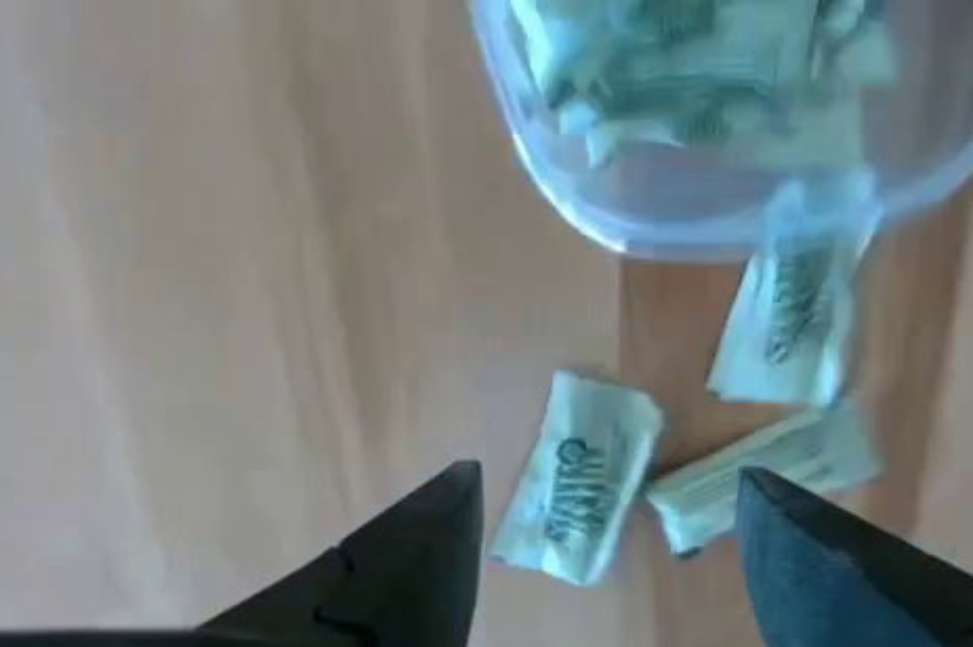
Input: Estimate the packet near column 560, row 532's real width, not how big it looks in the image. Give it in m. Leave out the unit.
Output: 0.030
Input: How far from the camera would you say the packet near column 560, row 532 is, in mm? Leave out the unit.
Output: 190
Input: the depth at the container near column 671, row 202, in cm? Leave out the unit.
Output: 16.4
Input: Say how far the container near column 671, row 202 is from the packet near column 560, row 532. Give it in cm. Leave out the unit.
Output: 9.3
